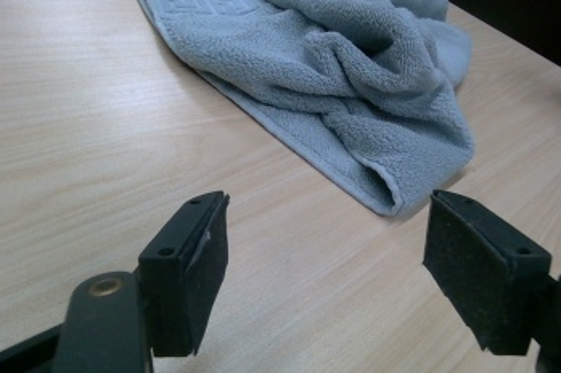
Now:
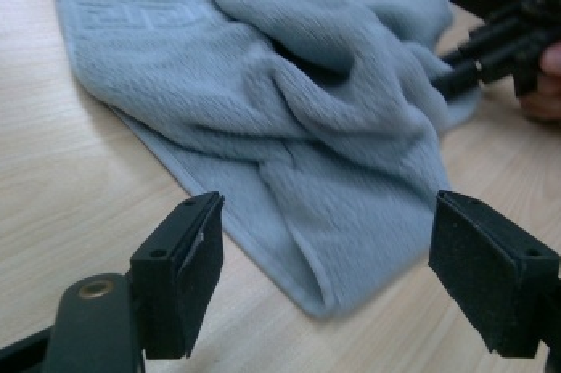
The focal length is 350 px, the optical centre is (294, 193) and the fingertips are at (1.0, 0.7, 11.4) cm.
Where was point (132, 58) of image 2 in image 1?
[216, 34]
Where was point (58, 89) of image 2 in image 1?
[154, 66]
